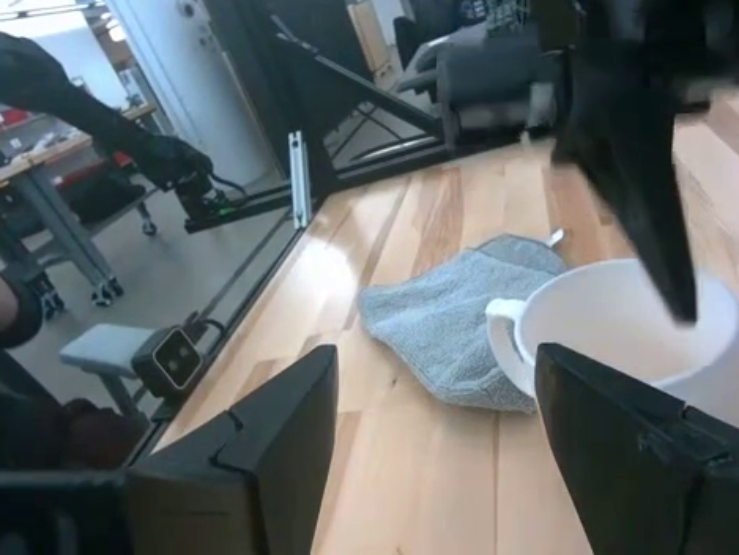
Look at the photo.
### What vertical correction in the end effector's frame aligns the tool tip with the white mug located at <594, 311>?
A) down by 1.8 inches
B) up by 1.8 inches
A) down by 1.8 inches

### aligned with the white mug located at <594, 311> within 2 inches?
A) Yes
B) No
B) No

